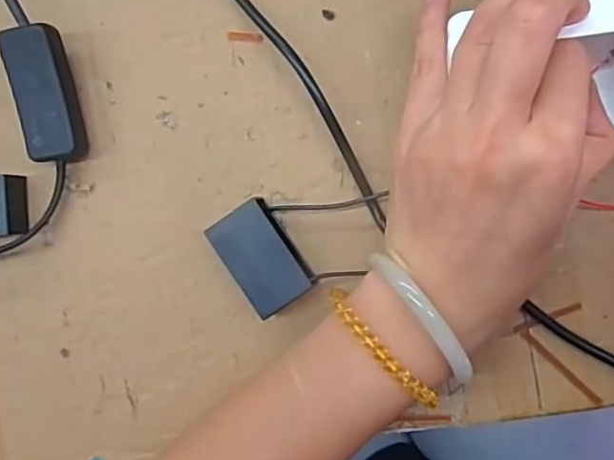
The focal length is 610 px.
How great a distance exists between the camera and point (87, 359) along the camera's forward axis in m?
0.301

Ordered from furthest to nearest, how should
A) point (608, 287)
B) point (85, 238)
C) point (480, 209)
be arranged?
1. point (85, 238)
2. point (608, 287)
3. point (480, 209)

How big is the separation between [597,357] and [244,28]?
22.0cm

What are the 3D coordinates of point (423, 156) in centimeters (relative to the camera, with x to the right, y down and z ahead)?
(4.2, -2.6, 22.1)

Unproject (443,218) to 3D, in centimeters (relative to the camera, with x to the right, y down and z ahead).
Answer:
(4.9, -0.4, 21.8)

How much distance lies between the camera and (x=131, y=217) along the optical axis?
11.63 inches

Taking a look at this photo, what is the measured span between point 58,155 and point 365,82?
5.64 inches

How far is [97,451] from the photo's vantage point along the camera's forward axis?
0.990 feet

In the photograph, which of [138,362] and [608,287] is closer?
[608,287]

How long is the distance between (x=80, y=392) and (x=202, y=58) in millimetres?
173

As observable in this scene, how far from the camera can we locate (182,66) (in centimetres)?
29.2

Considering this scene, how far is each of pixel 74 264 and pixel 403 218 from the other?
165 millimetres

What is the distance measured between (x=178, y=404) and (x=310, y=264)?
0.096 m

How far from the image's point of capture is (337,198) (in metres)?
0.282

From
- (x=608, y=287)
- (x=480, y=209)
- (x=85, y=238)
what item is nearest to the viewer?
(x=480, y=209)

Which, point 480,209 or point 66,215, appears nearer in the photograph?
point 480,209

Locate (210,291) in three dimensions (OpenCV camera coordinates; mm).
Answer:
(-46, 30, 292)

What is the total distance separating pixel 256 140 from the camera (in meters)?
0.287

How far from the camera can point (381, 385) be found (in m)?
0.234

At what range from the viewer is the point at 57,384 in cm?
30.3

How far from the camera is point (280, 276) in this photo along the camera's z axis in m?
0.267

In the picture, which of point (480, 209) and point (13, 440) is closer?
point (480, 209)
